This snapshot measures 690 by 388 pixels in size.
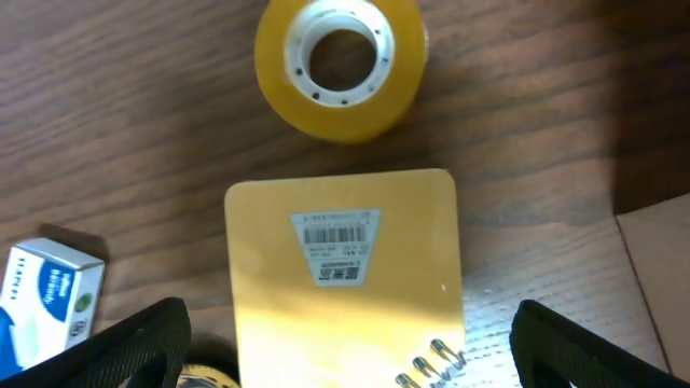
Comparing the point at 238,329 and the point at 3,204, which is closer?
the point at 238,329

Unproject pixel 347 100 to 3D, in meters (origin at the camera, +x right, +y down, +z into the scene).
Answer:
(0.000, -0.030, 0.111)

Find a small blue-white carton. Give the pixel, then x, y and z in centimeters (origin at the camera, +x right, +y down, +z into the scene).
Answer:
[50,291], at (-10.9, 3.6, 12.7)

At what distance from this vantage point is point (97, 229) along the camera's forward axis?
14.1 cm

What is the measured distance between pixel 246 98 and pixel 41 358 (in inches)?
4.86

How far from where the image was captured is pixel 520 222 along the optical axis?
0.410 ft

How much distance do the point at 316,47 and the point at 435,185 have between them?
67 mm

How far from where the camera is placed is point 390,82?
0.359ft

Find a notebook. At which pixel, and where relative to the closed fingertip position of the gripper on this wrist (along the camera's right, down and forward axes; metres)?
(343, 268), offset (0.000, -0.009, 0.023)

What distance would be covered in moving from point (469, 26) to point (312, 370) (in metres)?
0.13

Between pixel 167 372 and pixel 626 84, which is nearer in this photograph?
pixel 167 372

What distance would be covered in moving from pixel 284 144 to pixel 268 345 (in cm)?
7.2

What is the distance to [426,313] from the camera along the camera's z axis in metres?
0.12

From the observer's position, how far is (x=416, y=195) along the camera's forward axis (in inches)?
4.53

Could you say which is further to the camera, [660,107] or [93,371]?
[660,107]

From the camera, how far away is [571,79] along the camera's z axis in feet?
0.40

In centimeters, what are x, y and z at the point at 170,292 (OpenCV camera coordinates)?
(-7.0, 3.9, 13.9)

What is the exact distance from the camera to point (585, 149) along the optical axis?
0.399 feet

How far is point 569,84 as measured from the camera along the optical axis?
0.12m
